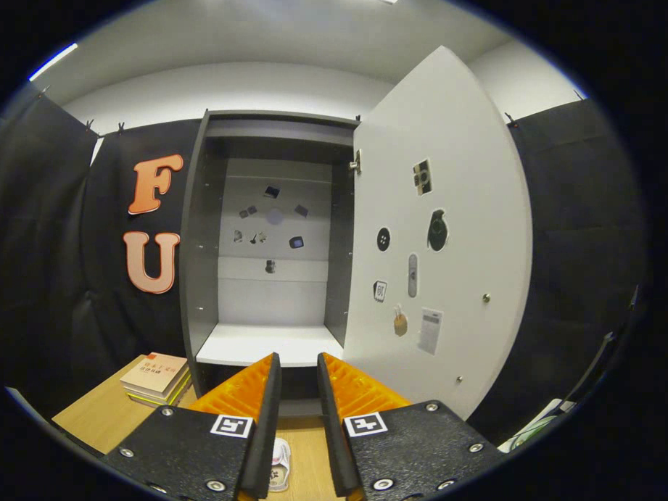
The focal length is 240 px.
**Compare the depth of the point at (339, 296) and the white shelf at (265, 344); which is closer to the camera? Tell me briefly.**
I'd say the white shelf at (265, 344).

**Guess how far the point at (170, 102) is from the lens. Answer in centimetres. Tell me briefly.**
It's 83.8 centimeters away.

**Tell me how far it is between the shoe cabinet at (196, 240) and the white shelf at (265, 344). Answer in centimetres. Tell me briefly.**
Looks like 32.5 centimeters.

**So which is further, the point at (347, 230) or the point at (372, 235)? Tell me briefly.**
The point at (347, 230) is farther.

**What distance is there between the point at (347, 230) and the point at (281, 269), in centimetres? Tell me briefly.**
They're about 27.2 centimeters apart.

